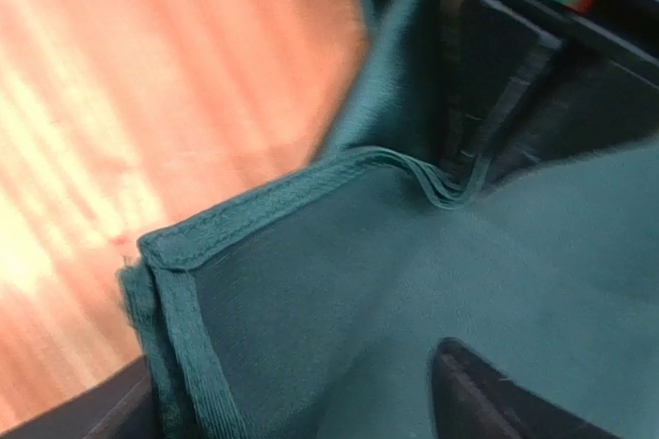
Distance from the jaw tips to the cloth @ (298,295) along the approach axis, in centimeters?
roughly 2.7 cm
